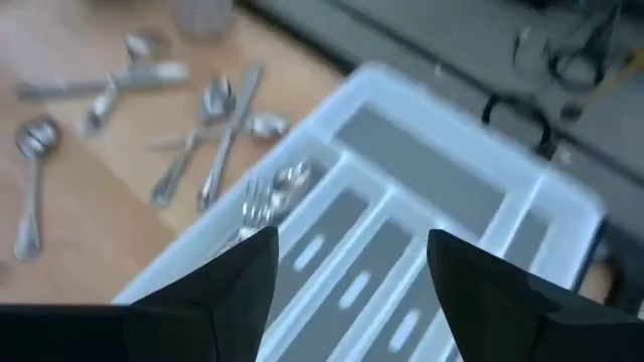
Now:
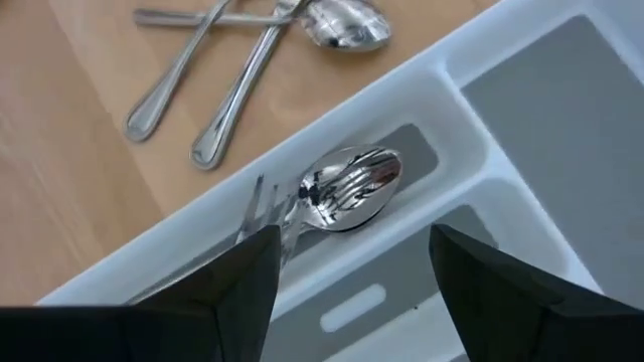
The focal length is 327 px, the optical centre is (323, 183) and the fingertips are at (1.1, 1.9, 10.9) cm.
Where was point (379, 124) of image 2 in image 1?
[293, 159]
